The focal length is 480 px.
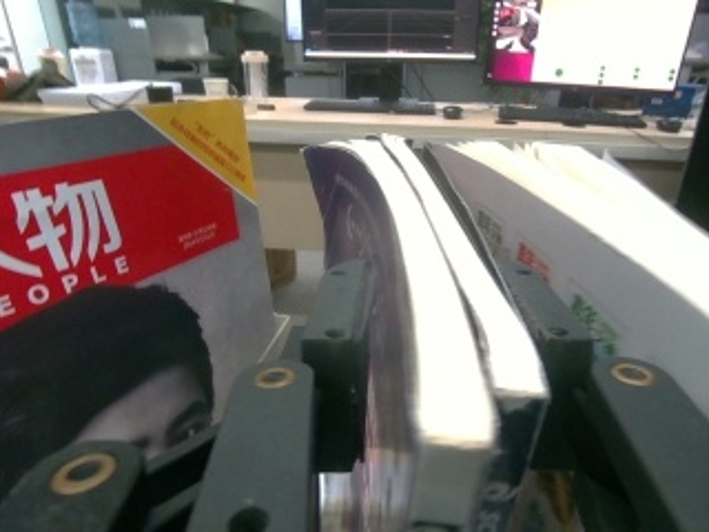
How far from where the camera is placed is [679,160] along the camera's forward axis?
127.9 centimetres

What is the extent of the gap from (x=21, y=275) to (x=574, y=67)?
176.2 cm

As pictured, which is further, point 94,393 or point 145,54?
point 145,54

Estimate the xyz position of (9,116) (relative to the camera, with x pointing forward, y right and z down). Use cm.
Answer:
(149.3, -102.5, -44.7)

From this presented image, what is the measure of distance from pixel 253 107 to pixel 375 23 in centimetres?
51.4

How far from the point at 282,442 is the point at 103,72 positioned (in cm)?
423.5

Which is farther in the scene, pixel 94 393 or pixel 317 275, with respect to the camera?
pixel 317 275

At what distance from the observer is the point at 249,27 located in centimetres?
393.0

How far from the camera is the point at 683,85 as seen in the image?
1.52 metres

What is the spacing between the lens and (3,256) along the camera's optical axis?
0.16m

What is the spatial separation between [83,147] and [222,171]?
6.1 cm

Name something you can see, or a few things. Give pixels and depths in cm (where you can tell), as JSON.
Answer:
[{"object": "red magazine", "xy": [58, 322], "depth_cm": 17.6}, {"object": "purple-covered book", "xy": [413, 331]}]

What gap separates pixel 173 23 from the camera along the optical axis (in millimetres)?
3965

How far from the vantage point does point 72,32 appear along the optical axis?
4025mm

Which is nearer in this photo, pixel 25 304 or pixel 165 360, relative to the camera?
pixel 25 304

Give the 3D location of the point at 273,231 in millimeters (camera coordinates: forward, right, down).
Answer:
(1566, -256, -110)

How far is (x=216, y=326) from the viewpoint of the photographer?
232mm

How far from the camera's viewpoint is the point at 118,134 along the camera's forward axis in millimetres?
188
